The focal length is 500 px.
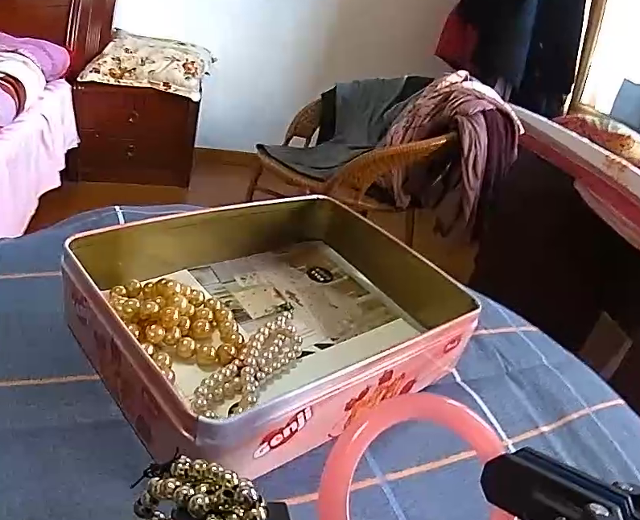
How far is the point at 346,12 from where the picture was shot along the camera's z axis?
7.582 feet

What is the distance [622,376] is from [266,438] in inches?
48.20

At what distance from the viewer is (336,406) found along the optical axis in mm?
205

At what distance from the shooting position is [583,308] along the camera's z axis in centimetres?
164.2

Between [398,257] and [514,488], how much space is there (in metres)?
0.204

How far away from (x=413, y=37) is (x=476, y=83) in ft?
4.832

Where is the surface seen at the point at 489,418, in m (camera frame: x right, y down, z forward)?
(0.102, 0.086, 0.269)

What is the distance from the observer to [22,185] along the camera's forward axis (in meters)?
1.149

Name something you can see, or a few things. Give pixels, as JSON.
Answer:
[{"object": "open pink tin", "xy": [384, 391]}, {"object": "gold metal-bead chain", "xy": [215, 504]}, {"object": "white pearl strand", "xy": [255, 367]}]

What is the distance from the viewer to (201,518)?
0.326 feet

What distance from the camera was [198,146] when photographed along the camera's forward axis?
2415mm

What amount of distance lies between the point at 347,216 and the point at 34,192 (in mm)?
1264

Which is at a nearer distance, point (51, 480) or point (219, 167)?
point (51, 480)

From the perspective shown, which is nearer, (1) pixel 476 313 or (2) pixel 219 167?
(1) pixel 476 313

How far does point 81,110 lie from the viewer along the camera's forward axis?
1.823 metres

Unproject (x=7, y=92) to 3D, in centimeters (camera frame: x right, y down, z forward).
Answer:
(-82.8, -53.6, 115.3)

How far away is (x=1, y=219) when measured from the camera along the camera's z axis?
972 millimetres

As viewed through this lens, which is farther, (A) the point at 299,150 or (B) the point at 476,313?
(A) the point at 299,150
